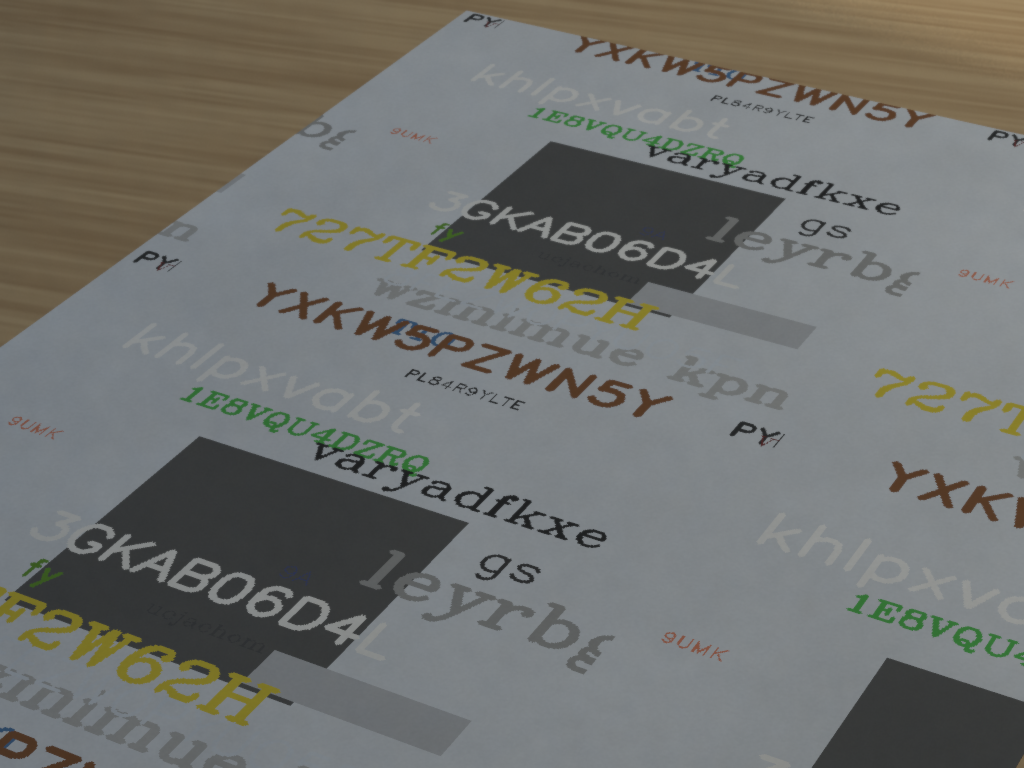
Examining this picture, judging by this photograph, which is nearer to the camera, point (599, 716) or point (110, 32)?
point (599, 716)

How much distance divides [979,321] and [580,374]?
79 millimetres

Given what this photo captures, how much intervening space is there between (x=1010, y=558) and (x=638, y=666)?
0.226ft

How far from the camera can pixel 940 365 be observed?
46.7cm

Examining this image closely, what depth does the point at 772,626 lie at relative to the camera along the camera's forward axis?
40.1 centimetres

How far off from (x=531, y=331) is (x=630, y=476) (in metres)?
0.05

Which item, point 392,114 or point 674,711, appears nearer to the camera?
point 674,711

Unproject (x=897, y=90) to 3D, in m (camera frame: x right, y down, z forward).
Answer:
(0.087, -0.067, 0.566)

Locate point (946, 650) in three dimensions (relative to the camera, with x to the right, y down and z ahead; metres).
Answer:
(0.069, 0.042, 0.395)

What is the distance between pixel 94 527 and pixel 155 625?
3.0 cm

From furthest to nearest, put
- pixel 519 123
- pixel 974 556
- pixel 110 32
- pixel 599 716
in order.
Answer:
pixel 110 32 → pixel 519 123 → pixel 974 556 → pixel 599 716

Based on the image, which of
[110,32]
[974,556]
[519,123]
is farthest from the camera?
[110,32]

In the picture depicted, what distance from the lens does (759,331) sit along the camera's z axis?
47.8 centimetres

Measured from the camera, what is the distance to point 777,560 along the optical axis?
0.42 metres

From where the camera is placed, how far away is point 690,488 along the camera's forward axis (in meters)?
0.43

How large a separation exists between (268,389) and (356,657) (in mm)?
82

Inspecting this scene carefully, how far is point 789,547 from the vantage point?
41.9cm

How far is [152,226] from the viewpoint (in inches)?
20.31

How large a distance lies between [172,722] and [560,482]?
88mm

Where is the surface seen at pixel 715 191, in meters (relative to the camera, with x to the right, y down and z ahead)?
(0.043, -0.041, 0.526)

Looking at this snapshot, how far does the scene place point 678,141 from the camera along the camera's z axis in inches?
21.47

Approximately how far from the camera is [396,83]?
0.57 meters
